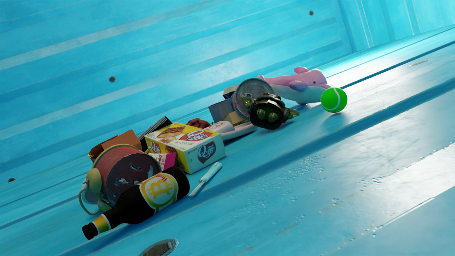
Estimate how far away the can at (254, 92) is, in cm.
103.1
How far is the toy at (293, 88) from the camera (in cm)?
108.2
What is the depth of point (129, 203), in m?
0.514
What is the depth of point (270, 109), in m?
0.892
